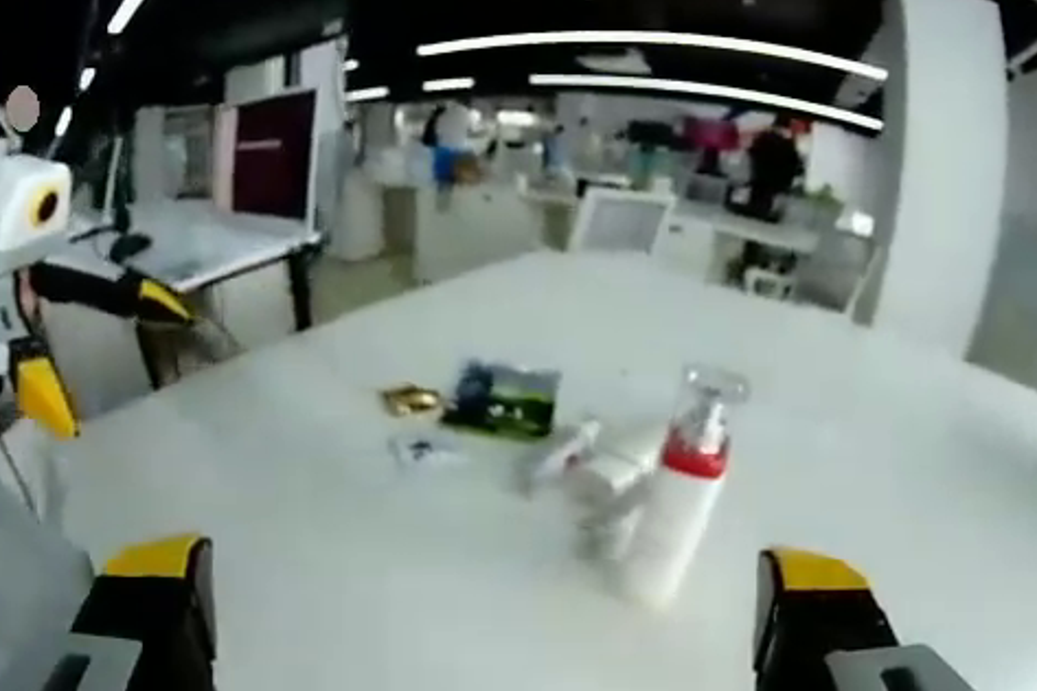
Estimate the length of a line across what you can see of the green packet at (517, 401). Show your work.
Physical span ~ 11.6 cm
Edges: (454, 392), (556, 407)
Apparent span = sqrt((556 - 454)**2 + (407 - 392)**2) = 103 px
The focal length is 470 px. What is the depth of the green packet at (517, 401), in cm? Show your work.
Distance = focal length * physical span / apparent span = 470 * 11.6 / 103 = 52.9 cm
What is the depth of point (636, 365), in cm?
61.8
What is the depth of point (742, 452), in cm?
42.7
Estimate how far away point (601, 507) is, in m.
0.363
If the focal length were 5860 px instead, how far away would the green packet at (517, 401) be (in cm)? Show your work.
Distance = focal length * physical span / apparent span = 5860 * 11.6 / 103 = 660.0 cm
